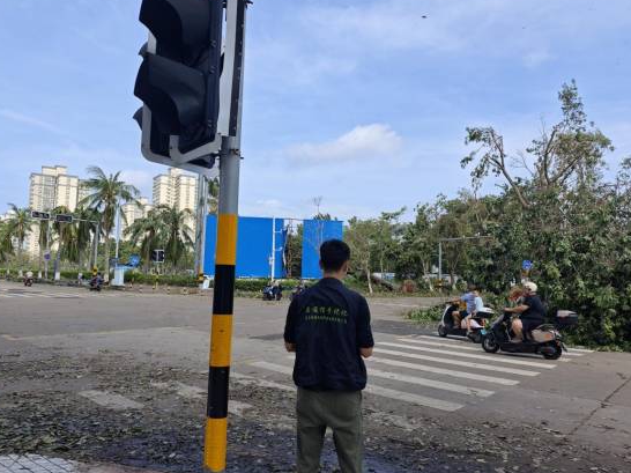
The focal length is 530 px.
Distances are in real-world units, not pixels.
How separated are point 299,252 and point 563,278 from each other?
4274 cm

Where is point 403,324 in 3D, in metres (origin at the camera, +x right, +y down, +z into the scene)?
(3.01, 2.99, 18.14)

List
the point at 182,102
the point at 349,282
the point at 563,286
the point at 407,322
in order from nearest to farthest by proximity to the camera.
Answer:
the point at 182,102, the point at 563,286, the point at 407,322, the point at 349,282

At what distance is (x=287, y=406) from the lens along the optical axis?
6.36 m

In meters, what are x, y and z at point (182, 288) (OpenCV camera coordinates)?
(-9.39, 3.66, 37.50)

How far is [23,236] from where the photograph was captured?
64.0 meters

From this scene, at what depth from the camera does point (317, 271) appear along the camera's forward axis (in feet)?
135

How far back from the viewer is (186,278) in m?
40.9

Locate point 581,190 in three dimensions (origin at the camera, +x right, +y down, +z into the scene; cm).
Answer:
(863, -149, 1733)

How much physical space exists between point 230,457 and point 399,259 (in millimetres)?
49297

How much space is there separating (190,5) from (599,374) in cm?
977

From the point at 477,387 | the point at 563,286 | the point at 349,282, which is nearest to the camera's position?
the point at 477,387

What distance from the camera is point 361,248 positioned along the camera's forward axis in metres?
49.3

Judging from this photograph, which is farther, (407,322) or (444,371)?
(407,322)

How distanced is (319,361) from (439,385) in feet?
18.4

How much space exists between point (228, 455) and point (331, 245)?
2.52m

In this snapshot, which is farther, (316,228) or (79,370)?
(316,228)

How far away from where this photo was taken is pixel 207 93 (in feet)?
8.94

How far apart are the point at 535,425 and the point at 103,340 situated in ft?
29.8

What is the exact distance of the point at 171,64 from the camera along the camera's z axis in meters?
2.63

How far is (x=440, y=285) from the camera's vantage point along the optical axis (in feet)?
160

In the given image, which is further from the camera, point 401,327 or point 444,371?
point 401,327

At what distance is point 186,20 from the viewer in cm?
271
